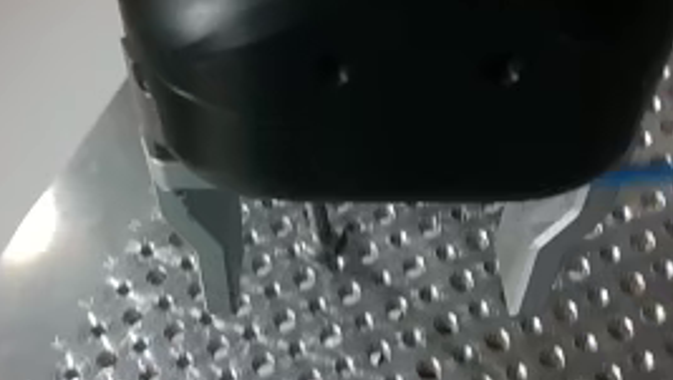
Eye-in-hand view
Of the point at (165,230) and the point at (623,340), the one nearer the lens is the point at (623,340).
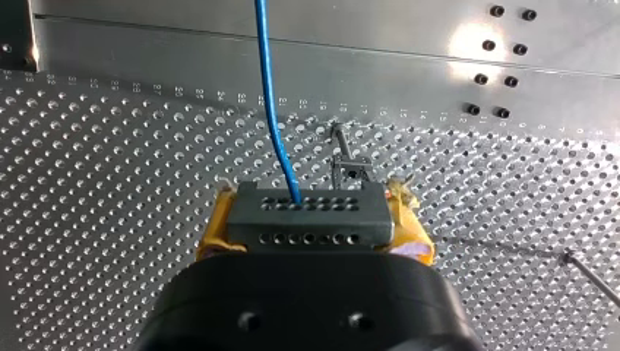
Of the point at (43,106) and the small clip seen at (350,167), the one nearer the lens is the small clip seen at (350,167).
